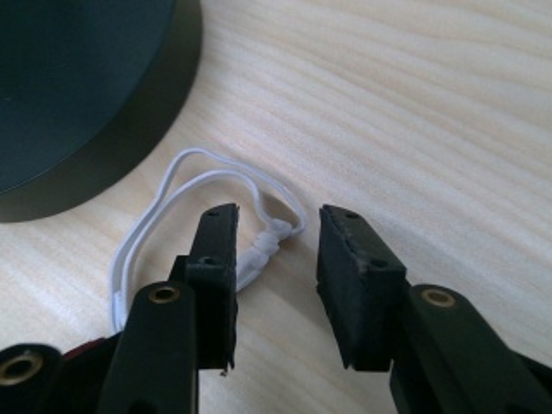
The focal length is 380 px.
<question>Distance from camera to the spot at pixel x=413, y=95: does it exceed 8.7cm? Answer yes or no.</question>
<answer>yes</answer>
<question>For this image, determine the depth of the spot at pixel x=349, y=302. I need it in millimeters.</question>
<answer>I'd say 79mm.</answer>
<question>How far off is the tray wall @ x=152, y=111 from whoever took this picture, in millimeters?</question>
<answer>About 128mm from the camera.</answer>
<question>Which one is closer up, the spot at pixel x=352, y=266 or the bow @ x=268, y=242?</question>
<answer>The spot at pixel x=352, y=266 is nearer.</answer>
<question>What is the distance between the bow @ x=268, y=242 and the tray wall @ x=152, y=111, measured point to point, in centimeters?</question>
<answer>Looks like 6.1cm.</answer>
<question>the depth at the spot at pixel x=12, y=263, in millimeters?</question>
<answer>The camera is 132mm from the spot at pixel x=12, y=263.</answer>
